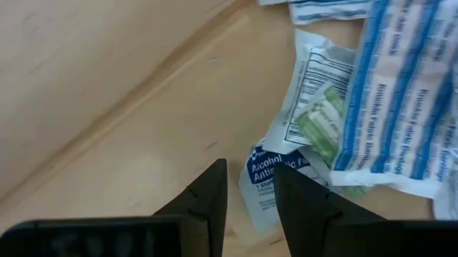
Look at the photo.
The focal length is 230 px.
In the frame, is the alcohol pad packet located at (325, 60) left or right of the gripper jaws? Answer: right
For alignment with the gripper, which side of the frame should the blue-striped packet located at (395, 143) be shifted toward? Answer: left
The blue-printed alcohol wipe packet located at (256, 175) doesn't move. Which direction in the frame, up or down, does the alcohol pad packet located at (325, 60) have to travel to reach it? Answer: down
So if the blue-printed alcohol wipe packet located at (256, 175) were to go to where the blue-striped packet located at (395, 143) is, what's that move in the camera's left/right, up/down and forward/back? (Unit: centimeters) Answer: right by 5.9 centimeters; up by 1.6 centimeters; back by 1.5 centimeters
